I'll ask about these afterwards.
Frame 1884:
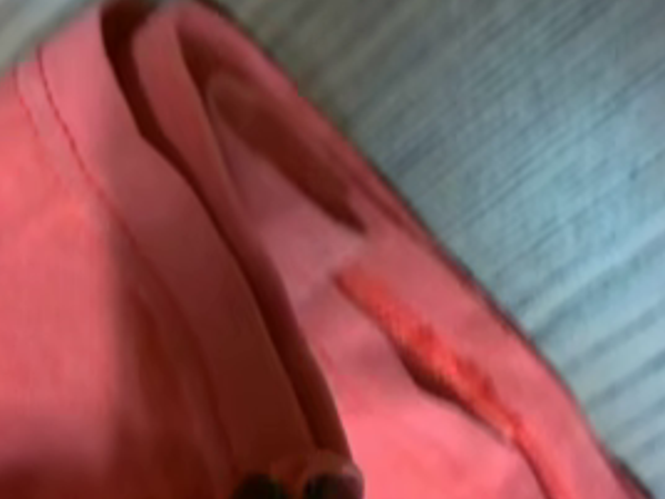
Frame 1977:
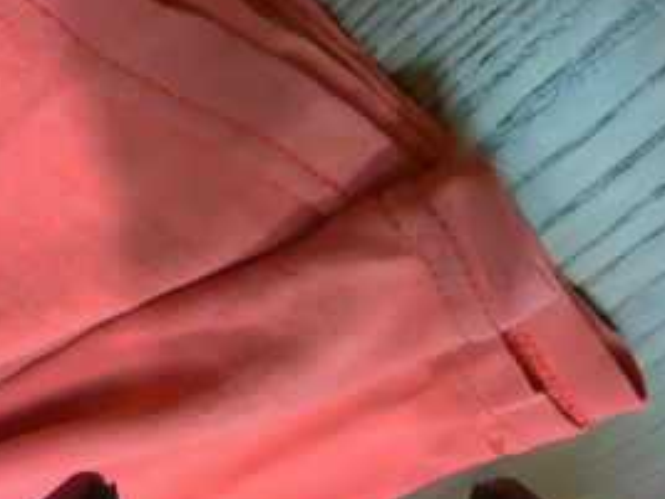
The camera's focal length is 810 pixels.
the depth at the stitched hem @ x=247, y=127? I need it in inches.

~5.3 in

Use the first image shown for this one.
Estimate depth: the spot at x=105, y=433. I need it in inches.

~6.6 in

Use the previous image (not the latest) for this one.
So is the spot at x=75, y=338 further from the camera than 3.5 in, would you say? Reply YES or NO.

YES

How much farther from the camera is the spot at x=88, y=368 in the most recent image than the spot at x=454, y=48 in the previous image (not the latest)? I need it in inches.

1.1 in

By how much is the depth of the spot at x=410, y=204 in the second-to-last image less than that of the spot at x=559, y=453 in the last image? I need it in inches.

2.4 in

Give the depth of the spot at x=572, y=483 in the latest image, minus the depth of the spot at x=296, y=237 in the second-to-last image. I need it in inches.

2.9 in

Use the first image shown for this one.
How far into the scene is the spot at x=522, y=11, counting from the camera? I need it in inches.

~5.2 in

